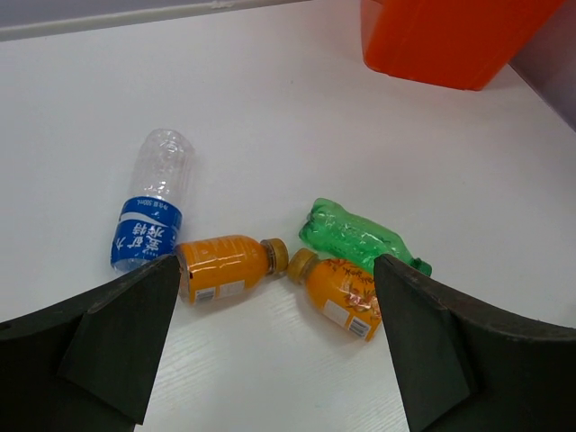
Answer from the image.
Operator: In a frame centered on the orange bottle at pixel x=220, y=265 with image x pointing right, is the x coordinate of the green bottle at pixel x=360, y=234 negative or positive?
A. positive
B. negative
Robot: A
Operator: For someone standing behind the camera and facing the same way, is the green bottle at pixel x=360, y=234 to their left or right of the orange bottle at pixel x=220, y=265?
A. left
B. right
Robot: B
